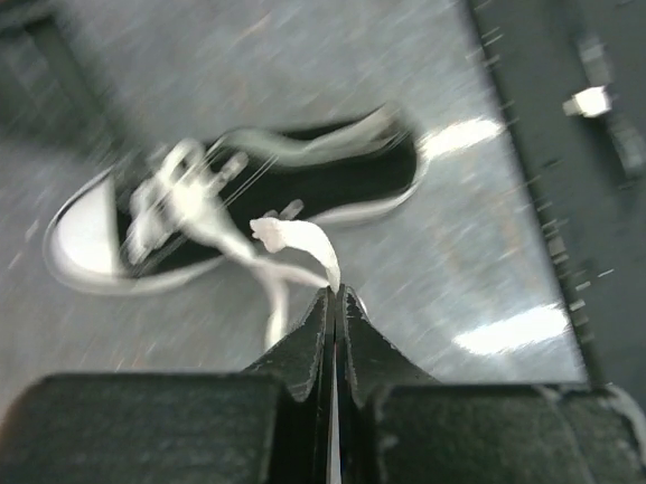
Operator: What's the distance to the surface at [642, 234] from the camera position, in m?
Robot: Somewhere near 0.272 m.
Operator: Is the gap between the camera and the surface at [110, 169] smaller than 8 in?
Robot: Nope.
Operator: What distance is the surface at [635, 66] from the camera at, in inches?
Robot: It's about 10.9 in away.
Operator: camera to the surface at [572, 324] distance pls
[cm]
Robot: I'd say 27.9 cm.
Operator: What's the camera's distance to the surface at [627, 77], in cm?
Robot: About 27.7 cm.
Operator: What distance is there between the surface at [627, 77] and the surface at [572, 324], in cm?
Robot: My estimate is 16.6 cm.
